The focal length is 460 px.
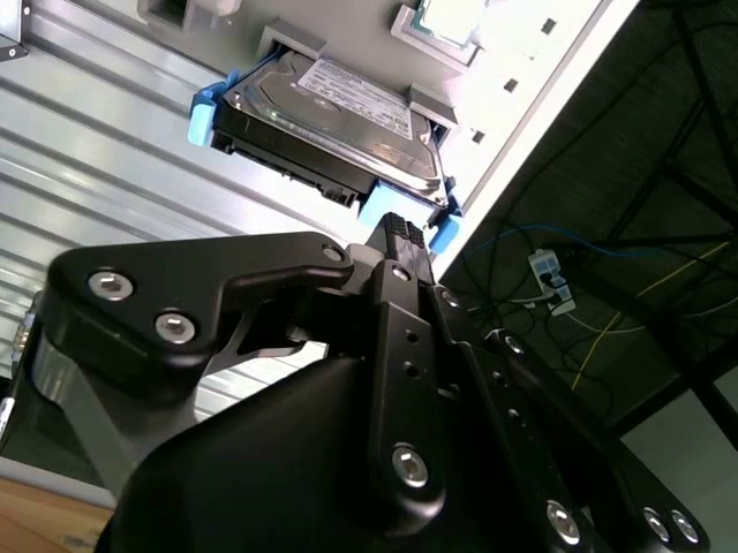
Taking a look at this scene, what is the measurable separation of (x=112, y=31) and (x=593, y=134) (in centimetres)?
110.1

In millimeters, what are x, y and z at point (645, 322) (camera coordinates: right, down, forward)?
(809, 139, 1319)

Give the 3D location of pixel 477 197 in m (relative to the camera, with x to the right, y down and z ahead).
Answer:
(0.085, -0.059, 0.352)

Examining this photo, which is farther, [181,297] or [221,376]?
[221,376]

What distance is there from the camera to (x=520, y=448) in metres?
0.077

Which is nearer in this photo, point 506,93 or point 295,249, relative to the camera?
point 295,249

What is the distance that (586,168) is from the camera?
1.158 m

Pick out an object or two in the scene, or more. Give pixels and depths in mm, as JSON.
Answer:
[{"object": "disk", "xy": [334, 115], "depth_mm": 203}]

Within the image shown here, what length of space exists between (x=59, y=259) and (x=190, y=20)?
235mm

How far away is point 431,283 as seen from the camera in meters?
0.138

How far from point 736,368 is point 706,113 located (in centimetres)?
69.3

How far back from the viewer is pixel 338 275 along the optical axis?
0.377 feet

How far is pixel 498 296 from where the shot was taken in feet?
4.573

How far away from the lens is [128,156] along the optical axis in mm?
348

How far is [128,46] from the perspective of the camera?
0.305 m

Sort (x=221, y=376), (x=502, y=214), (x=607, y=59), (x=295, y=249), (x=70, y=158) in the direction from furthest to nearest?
(x=502, y=214) > (x=607, y=59) > (x=221, y=376) > (x=70, y=158) > (x=295, y=249)

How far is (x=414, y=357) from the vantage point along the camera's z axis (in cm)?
9.0
